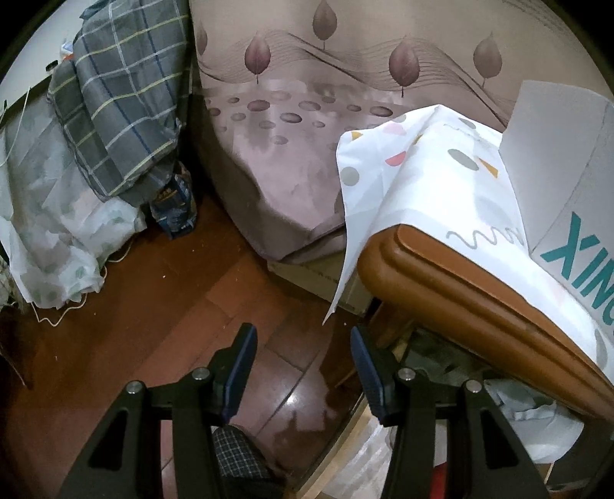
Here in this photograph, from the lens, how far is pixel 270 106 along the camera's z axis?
16.59 inches

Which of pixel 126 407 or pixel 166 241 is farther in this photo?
pixel 166 241

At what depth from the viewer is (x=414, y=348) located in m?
0.263

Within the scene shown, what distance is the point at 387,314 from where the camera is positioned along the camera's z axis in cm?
18.5

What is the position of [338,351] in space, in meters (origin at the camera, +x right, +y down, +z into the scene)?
(0.084, 0.220, 0.558)

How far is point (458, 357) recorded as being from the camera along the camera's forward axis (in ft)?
0.853

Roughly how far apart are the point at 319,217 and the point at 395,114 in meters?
0.260

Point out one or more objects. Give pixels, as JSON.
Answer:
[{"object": "drawer", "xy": [510, 407]}]

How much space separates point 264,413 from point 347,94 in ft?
2.279

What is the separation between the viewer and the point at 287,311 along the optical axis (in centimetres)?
62.0

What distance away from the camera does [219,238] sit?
2.508ft

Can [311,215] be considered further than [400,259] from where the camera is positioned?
Yes

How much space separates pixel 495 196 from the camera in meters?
0.130

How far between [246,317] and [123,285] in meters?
0.485

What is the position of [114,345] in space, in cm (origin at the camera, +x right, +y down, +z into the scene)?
(-59.3, 25.7, 53.0)

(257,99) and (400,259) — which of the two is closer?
(400,259)

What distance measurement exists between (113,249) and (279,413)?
0.793 m

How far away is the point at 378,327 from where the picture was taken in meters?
0.205
